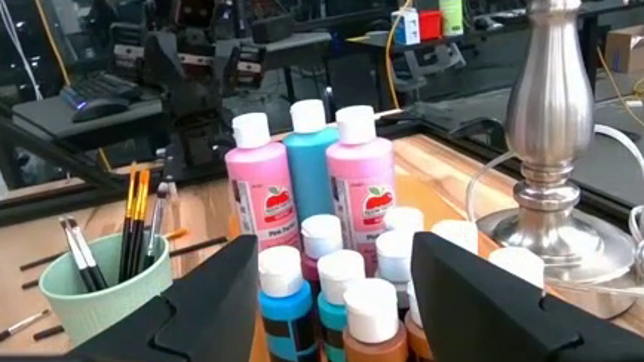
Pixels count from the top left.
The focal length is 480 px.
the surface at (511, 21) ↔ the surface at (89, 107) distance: 229 cm
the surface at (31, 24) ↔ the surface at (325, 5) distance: 214 cm
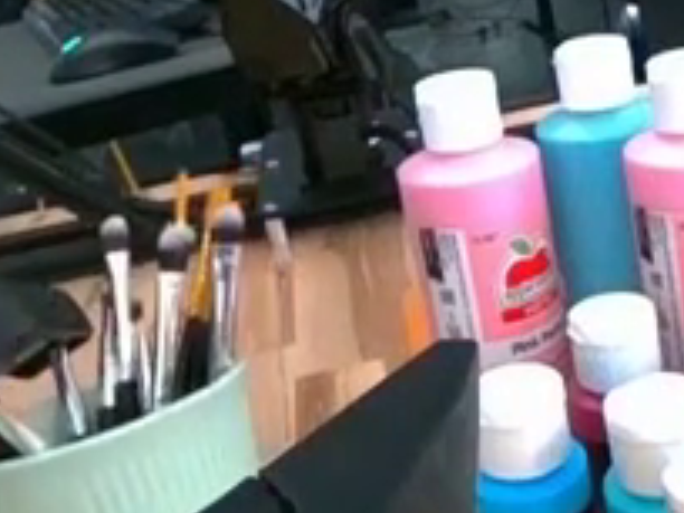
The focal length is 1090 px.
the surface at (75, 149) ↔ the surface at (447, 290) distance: 82 cm
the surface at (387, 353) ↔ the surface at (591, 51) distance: 23 cm
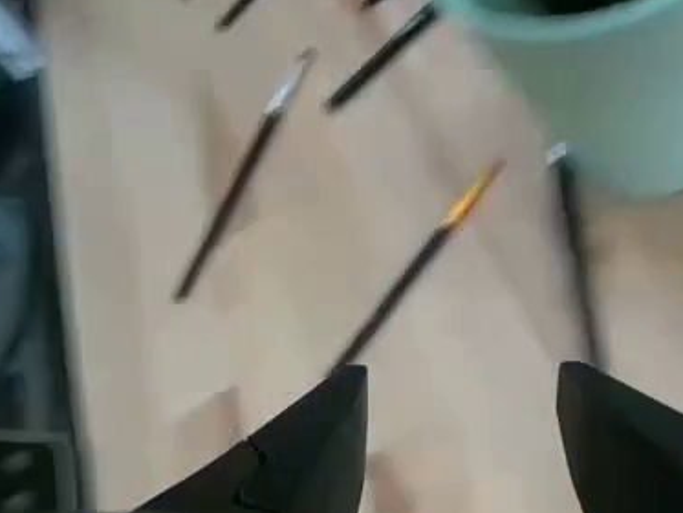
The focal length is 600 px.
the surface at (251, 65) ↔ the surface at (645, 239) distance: 24 cm
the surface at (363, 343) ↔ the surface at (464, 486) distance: 7 cm
